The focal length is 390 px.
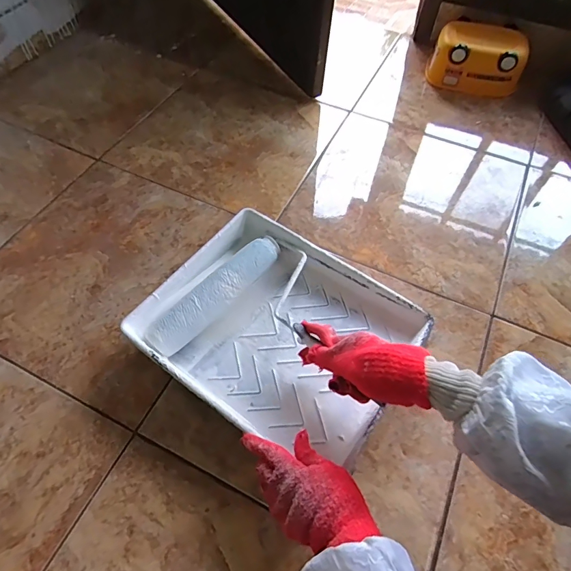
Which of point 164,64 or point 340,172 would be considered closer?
point 340,172

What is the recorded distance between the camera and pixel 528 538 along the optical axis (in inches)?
18.87

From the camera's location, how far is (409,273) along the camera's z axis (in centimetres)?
68.3

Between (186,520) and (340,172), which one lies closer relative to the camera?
(186,520)

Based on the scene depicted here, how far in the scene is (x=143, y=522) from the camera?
1.573 feet

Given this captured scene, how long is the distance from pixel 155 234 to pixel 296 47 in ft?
1.731

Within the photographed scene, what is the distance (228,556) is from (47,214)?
65.2cm

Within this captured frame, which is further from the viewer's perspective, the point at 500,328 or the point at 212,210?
the point at 212,210

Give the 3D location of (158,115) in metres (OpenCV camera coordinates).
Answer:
(-0.290, -0.388, 0.893)

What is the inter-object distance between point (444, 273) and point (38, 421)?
0.667m

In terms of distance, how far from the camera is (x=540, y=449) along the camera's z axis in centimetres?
33.6

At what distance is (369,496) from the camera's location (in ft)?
1.638

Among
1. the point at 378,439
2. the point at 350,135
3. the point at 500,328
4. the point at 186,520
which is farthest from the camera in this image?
the point at 350,135

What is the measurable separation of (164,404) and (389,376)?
0.323 m

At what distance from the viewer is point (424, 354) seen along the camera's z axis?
0.411 metres

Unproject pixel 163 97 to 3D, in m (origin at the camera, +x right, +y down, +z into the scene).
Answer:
(-0.288, -0.444, 0.927)

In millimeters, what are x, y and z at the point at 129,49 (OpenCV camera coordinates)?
(-411, -621, 1033)

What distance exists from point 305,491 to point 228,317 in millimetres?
295

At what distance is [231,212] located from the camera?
0.751 metres

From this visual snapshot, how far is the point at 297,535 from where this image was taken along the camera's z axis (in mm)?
402

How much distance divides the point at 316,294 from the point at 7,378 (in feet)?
1.543

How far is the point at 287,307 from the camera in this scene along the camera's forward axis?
609 millimetres

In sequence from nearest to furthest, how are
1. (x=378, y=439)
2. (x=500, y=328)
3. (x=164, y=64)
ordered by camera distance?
(x=378, y=439)
(x=500, y=328)
(x=164, y=64)
